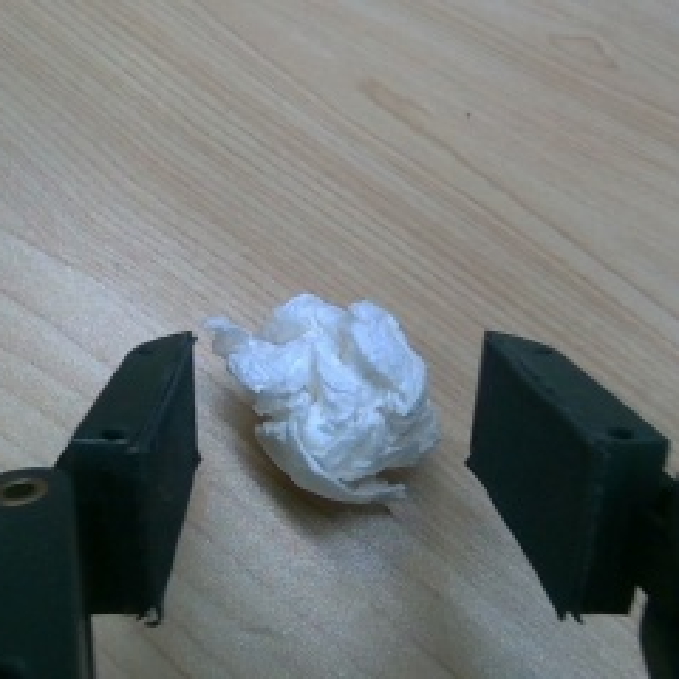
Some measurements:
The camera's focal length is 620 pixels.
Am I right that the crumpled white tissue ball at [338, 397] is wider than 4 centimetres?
nope
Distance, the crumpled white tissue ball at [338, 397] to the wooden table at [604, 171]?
11.0 centimetres
